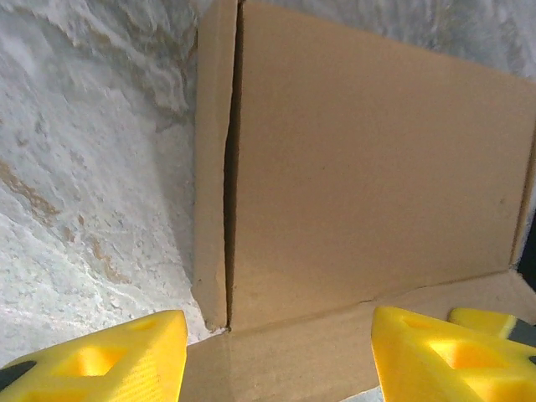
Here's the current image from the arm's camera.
Query: Distance from the jaw tips to the box at [365, 161] along the approach axis?
A. 2.9 inches B. 7.4 inches C. 4.7 inches D. 1.8 inches
Result: C
Query: You're looking through the wrist camera. How would you move to aim straight at the box at [365, 161]?
A. left 2.1 inches; up 0.4 inches B. right 2.1 inches; up 0.4 inches
Result: B
